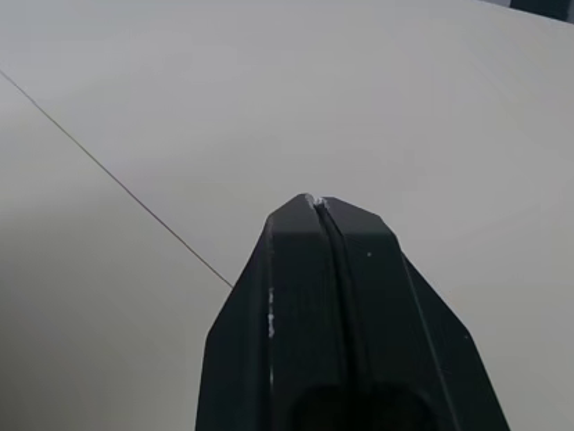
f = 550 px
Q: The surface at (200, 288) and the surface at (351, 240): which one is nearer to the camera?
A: surface at (351, 240)
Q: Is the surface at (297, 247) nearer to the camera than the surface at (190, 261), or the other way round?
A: surface at (297, 247)
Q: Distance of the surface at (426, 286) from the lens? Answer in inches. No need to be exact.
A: 3
